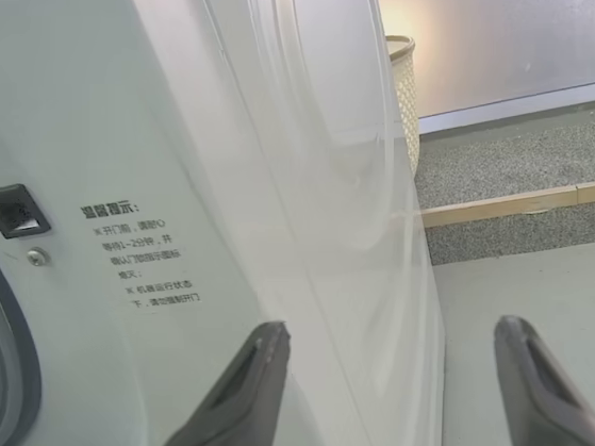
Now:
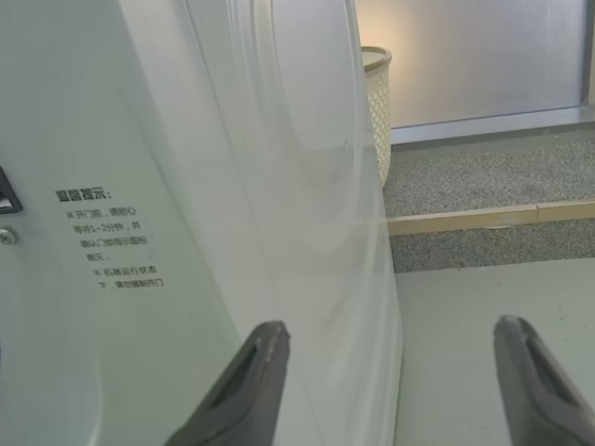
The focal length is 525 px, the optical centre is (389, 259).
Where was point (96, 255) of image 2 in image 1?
[128, 273]
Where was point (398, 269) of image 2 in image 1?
[435, 262]
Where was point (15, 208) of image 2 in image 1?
[43, 227]
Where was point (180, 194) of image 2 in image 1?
[210, 202]
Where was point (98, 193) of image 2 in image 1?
[125, 206]
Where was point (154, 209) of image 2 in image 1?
[185, 219]
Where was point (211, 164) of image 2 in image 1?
[241, 167]
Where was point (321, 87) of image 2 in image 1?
[349, 79]
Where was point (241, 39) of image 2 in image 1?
[263, 32]
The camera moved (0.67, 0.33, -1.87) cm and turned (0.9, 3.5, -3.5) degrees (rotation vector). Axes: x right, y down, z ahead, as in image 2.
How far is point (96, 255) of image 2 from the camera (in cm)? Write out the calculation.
In image 1: (128, 273)
Lens distortion: small
Without the rotation = (128, 273) rotated by (-0.9, -3.5, 3.5) degrees = (86, 264)
Shift in x = 86 - 96 = -10 px
Pixels from centre = 86 - 389 = -303 px
Depth = (focal length * move right - pixels from centre * move ahead) / shift = (525 * 0.67 - (-303) * (-1.87)) / (-10) = (351.75 - 566.61) / (-10) = -214.86 / (-10) = 21.5 cm
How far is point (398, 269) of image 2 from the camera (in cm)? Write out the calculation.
In image 1: (435, 262)
Lens distortion: small
Without the rotation = (435, 262) rotated by (-0.9, -3.5, 3.5) degrees = (402, 272)
Shift in x = 402 - 398 = 4 px, too small to triangulate
Depth ~ 100.4 cm
